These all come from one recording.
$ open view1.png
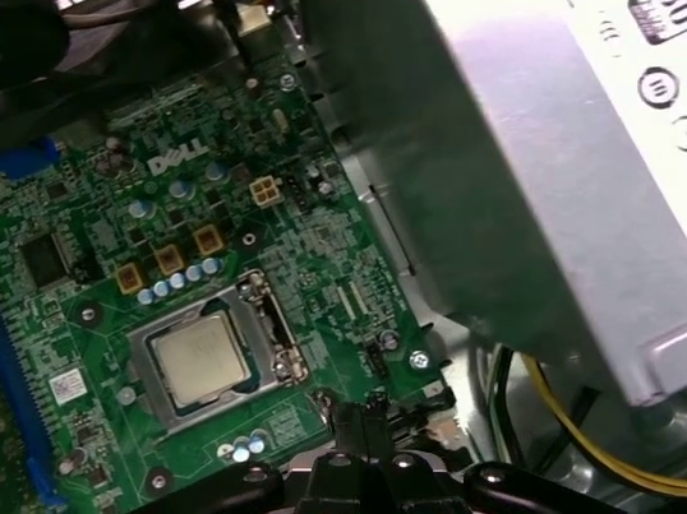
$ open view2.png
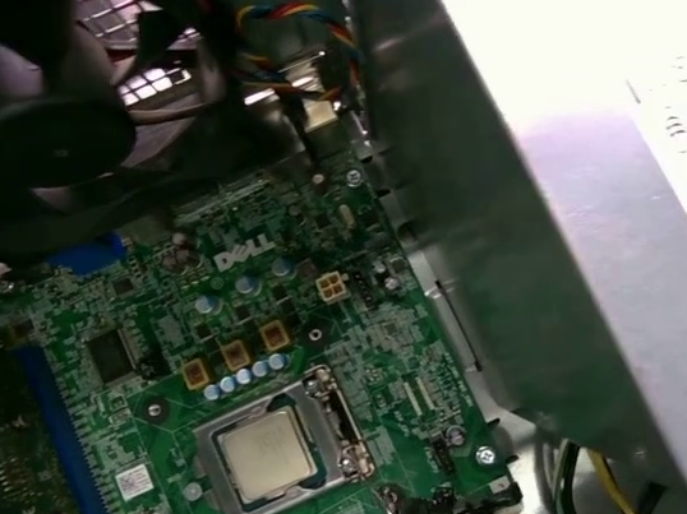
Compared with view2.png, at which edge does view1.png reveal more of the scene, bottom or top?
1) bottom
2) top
1
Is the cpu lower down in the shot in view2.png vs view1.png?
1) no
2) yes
2
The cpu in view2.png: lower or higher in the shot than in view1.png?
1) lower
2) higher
1
